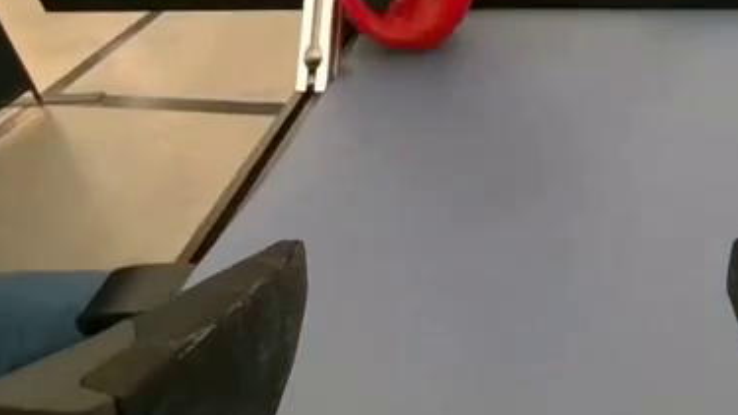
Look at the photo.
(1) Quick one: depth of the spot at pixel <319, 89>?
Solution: 368 mm
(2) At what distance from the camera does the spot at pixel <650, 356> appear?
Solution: 203 mm
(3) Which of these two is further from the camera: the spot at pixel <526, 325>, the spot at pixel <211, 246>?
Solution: the spot at pixel <211, 246>
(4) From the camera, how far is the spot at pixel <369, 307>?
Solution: 243 mm
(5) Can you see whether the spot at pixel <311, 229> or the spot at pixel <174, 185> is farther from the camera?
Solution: the spot at pixel <174, 185>
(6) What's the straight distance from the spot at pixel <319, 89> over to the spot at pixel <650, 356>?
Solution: 235 mm
